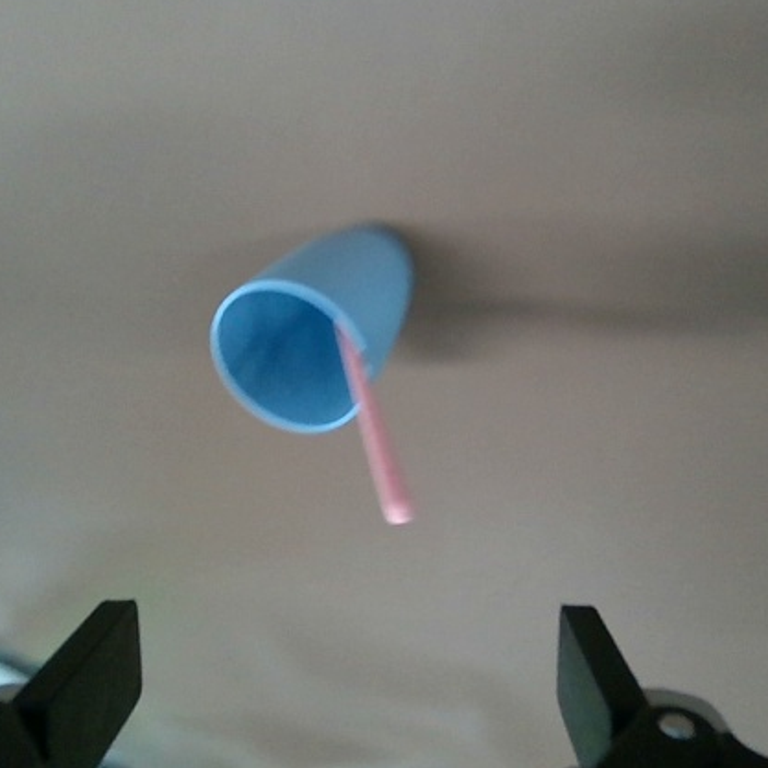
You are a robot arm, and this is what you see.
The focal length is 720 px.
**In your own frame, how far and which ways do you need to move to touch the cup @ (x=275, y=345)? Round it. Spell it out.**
two inches left; two inches up; eight inches forward

